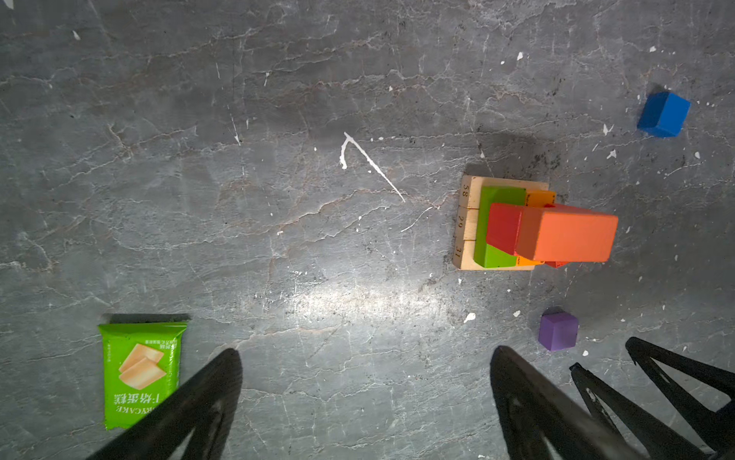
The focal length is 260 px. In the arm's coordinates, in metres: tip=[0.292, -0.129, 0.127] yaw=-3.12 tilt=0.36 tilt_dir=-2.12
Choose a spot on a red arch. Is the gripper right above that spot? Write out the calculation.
Red arch: at (502, 229)
Spot straight below the gripper: (335, 259)
Offset right in the image ≈ 0.115 m
Offset up in the image ≈ 0.028 m
Image right, in the arm's axes = (cos(yaw), sin(yaw)) = (cos(-3.12), sin(-3.12)) = (-1.000, -0.022)
Image up, in the arm's axes = (-sin(yaw), cos(yaw)) = (0.022, -1.000)
Move = offset right × image right + offset up × image up = 0.115 × (-1.000, -0.022) + 0.028 × (0.022, -1.000) = (-0.114, -0.031) m
New position = tip + move = (0.292, -0.129) + (-0.114, -0.031) = (0.178, -0.160) m
Length of the move = √((-0.114)² + (-0.031)²) = 0.118 m
Lined up (within 0.02 m)? 0.118 ≥ 0.02, so no
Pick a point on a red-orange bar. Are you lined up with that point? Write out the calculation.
Red-orange bar: at (569, 237)
Spot straight below the gripper: (335, 259)
Offset right in the image ≈ 0.138 m
Offset up in the image ≈ 0.028 m
Image right, in the arm's axes = (cos(yaw), sin(yaw)) = (cos(-3.12), sin(-3.12)) = (-1.000, -0.022)
Image up, in the arm's axes = (-sin(yaw), cos(yaw)) = (0.022, -1.000)
Move = offset right × image right + offset up × image up = 0.138 × (-1.000, -0.022) + 0.028 × (0.022, -1.000) = (-0.137, -0.031) m
New position = tip + move = (0.292, -0.129) + (-0.137, -0.031) = (0.155, -0.160) m
Length of the move = √((-0.137)² + (-0.031)²) = 0.140 m
Lined up (within 0.02 m)? 0.140 ≥ 0.02, so no
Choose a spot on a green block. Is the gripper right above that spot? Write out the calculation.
Green block: at (498, 194)
Spot straight below the gripper: (335, 259)
Offset right in the image ≈ 0.121 m
Offset up in the image ≈ 0.049 m
Image right, in the arm's axes = (cos(yaw), sin(yaw)) = (cos(-3.12), sin(-3.12)) = (-1.000, -0.022)
Image up, in the arm's axes = (-sin(yaw), cos(yaw)) = (0.022, -1.000)
Move = offset right × image right + offset up × image up = 0.121 × (-1.000, -0.022) + 0.049 × (0.022, -1.000) = (-0.120, -0.052) m
New position = tip + move = (0.292, -0.129) + (-0.120, -0.052) = (0.172, -0.181) m
Length of the move = √((-0.120)² + (-0.052)²) = 0.131 m
Lined up (within 0.02 m)? 0.131 ≥ 0.02, so no
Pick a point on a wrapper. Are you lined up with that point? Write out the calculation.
Wrapper: at (141, 374)
Spot straight below the gripper: (335, 259)
Offset right in the image ≈ -0.139 m
Offset up in the image ≈ -0.067 m
Image right, in the arm's axes = (cos(yaw), sin(yaw)) = (cos(-3.12), sin(-3.12)) = (-1.000, -0.022)
Image up, in the arm's axes = (-sin(yaw), cos(yaw)) = (0.022, -1.000)
Move = offset right × image right + offset up × image up = -0.139 × (-1.000, -0.022) + (-0.067) × (0.022, -1.000) = (0.138, 0.070) m
New position = tip + move = (0.292, -0.129) + (0.138, 0.070) = (0.430, -0.059) m
Length of the move = √(0.138² + 0.070²) = 0.155 m
Lined up (within 0.02 m)? 0.155 ≥ 0.02, so no
